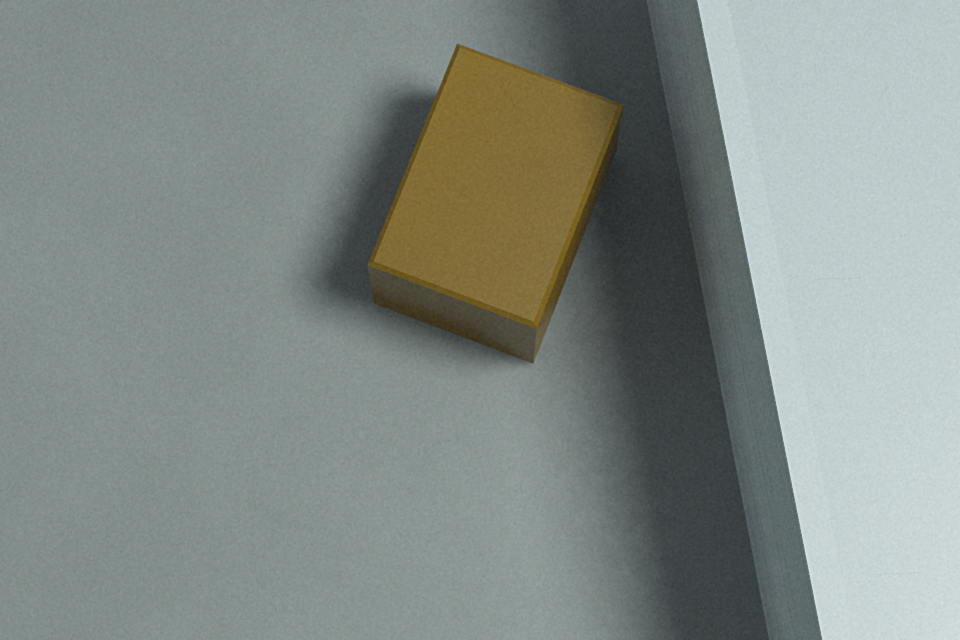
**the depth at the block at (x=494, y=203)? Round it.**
around 0.53 m

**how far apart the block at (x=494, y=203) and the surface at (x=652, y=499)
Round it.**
around 0.07 m

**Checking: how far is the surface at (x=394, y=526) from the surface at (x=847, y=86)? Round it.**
around 0.12 m

